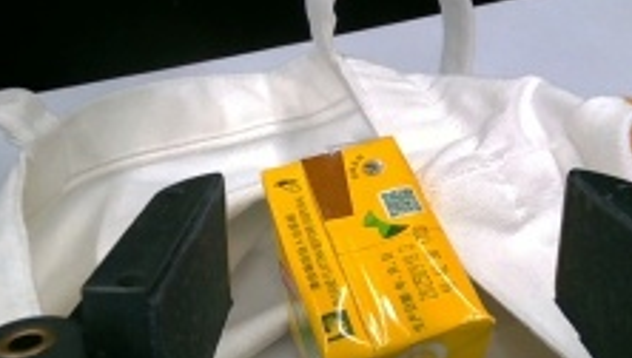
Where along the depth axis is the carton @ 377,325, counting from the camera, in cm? 13.6 cm
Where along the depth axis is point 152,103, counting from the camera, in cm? 25.7 cm
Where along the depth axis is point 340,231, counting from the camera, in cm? 15.5 cm
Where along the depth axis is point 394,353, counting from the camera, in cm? 13.4 cm
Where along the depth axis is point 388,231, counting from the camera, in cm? 15.3 cm
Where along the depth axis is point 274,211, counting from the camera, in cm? 16.2 cm
